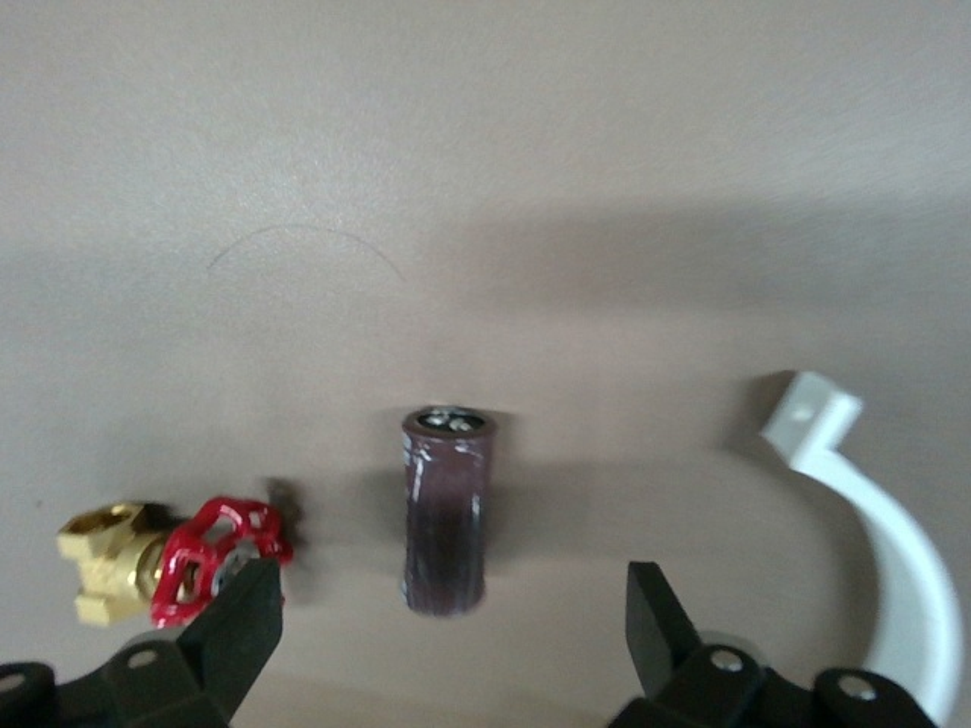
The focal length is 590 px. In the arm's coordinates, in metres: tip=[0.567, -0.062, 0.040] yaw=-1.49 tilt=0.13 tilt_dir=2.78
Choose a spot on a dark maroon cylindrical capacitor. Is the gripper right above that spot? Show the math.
Dark maroon cylindrical capacitor: at (448, 508)
Spot straight below the gripper: (460, 557)
Offset right in the image ≈ -0.004 m
Offset up in the image ≈ 0.016 m
Image right, in the arm's axes = (cos(yaw), sin(yaw)) = (cos(-1.49), sin(-1.49)) = (0.081, -0.997)
Image up, in the arm's axes = (-sin(yaw), cos(yaw)) = (0.997, 0.081)
Move = offset right · image right + offset up · image up = -0.004 · (0.081, -0.997) + 0.016 · (0.997, 0.081) = (0.016, 0.005) m
New position = tip + move = (0.567, -0.062) + (0.016, 0.005) = (0.583, -0.057) m
Distance to move = √(0.016² + 0.005²) = 0.017 m
Lined up (within 0.02 m)? 0.017 < 0.02, so yes
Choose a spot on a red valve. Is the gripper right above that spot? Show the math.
Red valve: at (169, 552)
Spot straight below the gripper: (460, 557)
Offset right in the image ≈ -0.082 m
Offset up in the image ≈ 0.011 m
Image right, in the arm's axes = (cos(yaw), sin(yaw)) = (cos(-1.49), sin(-1.49)) = (0.081, -0.997)
Image up, in the arm's axes = (-sin(yaw), cos(yaw)) = (0.997, 0.081)
Move = offset right · image right + offset up · image up = -0.082 · (0.081, -0.997) + 0.011 · (0.997, 0.081) = (0.004, 0.083) m
New position = tip + move = (0.567, -0.062) + (0.004, 0.083) = (0.571, 0.021) m
Distance to move = √(0.004² + 0.083²) = 0.083 m
Lined up (within 0.02 m)? 0.083 ≥ 0.02, so no
